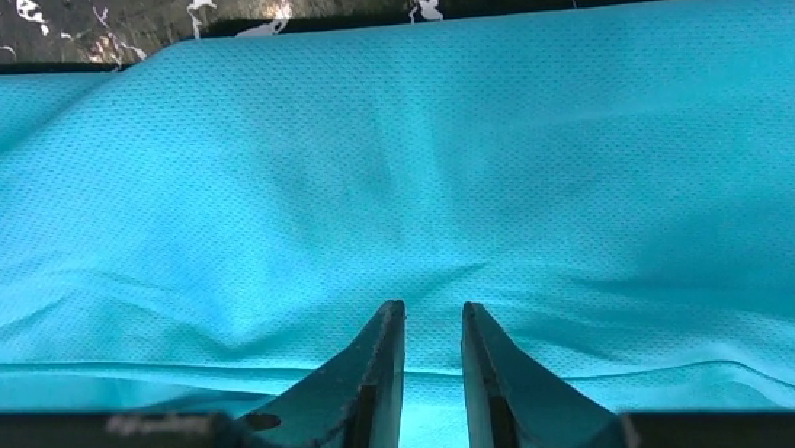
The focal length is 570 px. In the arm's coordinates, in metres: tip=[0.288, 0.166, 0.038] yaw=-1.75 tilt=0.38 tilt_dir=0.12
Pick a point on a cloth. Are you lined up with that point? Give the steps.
Cloth: at (656, 184)
Spot straight below the gripper: (441, 262)
Error right in the picture ≈ 0.058 m
Error up in the picture ≈ 0.028 m
Picture right, in the arm's axes = (cos(yaw), sin(yaw)) = (cos(-1.75), sin(-1.75)) = (-0.178, -0.984)
Picture up, in the arm's axes = (-sin(yaw), cos(yaw)) = (0.984, -0.178)
Move = error right × picture right + error up × picture up = 0.058 × (-0.178, -0.984) + 0.028 × (0.984, -0.178) = (0.017, -0.062) m
New position = tip + move = (0.288, 0.166) + (0.017, -0.062) = (0.305, 0.104) m
Length of the move = √(0.017² + (-0.062)²) = 0.064 m
Lined up (within 0.02 m)? 0.064 ≥ 0.02, so no
